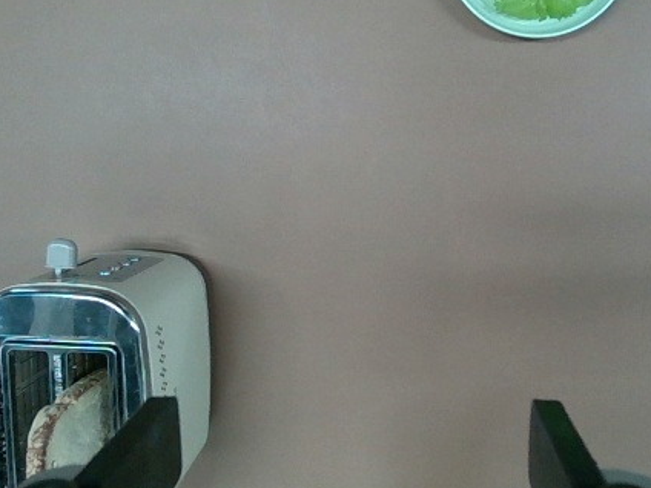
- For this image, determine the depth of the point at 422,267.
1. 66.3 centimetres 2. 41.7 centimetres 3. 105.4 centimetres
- 1.
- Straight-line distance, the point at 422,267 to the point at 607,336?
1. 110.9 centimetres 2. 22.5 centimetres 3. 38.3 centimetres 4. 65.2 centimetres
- 2.
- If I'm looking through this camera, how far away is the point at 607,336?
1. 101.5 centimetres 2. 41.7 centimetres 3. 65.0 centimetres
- 3.
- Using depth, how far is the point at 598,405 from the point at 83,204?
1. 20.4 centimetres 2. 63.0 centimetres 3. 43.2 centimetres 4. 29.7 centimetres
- 2.
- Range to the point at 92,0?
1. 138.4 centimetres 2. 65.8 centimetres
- 2.
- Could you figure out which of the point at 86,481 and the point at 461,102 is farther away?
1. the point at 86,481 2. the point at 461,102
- 2.
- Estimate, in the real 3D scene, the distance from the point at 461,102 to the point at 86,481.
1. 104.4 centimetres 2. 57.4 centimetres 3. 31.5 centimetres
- 2.
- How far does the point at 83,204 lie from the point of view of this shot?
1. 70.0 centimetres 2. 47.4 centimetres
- 1.
